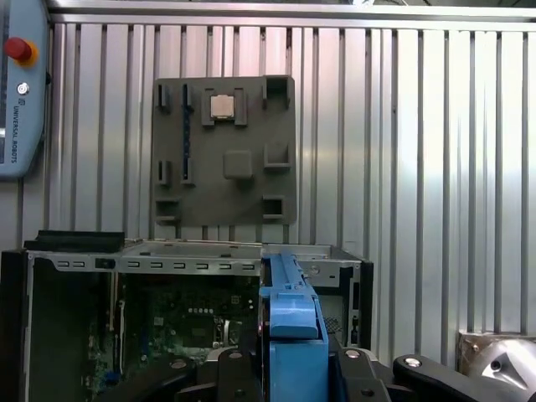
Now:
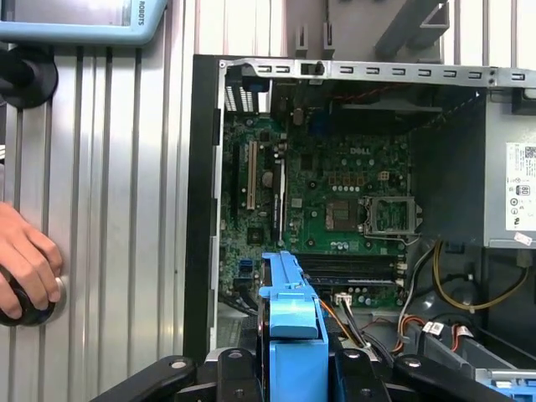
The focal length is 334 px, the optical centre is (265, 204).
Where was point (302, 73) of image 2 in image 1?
[96, 266]
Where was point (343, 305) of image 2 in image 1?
out of view
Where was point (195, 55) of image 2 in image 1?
[4, 252]
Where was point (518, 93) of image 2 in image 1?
hidden
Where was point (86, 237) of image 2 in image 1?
out of view
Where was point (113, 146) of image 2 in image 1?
out of view
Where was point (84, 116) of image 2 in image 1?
out of view
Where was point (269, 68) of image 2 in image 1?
[67, 263]
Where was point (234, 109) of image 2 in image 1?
hidden
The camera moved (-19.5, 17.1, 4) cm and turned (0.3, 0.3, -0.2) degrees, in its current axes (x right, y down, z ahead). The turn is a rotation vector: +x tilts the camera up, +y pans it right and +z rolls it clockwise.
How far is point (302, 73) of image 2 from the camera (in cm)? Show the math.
In image 1: (96, 266)
Lens distortion: small
With the camera's turn undone = (96, 266) rotated by (-0.3, -0.3, 0.2) degrees = (93, 267)
Disparity in x = 93 - 302 = -209 px
Pixels from centre = 93 - 265 = -172 px
Depth = (focal length * move right - pixels from centre * move ahead) / disparity = (334 * (-19.5) - (-172) * 4) / (-209) = (-6513 - (-688)) / (-209) = -5825 / (-209) = 27.9 cm
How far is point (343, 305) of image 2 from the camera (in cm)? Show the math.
In image 1: out of view, so can't triangulate
Estimated depth ~ 39.5 cm
